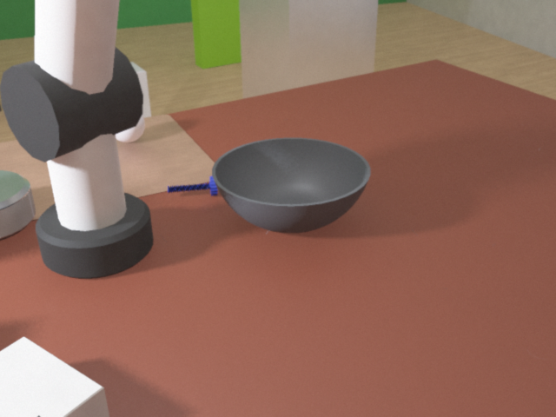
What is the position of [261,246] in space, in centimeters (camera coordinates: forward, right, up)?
(54.1, -1.4, -3.2)

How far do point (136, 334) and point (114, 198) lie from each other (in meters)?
0.12

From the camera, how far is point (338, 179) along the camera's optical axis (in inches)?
23.66

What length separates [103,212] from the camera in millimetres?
496

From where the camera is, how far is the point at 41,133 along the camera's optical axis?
0.45 meters

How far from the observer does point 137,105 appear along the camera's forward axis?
48.1cm

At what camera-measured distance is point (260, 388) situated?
0.40 meters

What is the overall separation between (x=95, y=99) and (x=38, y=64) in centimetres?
4.4

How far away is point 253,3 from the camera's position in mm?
2346

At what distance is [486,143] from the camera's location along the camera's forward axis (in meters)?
0.72

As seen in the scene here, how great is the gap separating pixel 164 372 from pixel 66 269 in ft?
0.45

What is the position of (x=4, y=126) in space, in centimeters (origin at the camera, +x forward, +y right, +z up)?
(253.0, -108.6, 32.6)

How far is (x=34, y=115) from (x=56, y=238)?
0.10 m

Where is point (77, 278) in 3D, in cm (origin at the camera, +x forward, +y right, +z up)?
(50.1, -15.7, -5.5)

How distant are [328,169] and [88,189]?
232mm

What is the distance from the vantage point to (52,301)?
1.563ft

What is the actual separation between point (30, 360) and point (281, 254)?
8.58 inches

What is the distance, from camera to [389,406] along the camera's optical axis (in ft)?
1.26
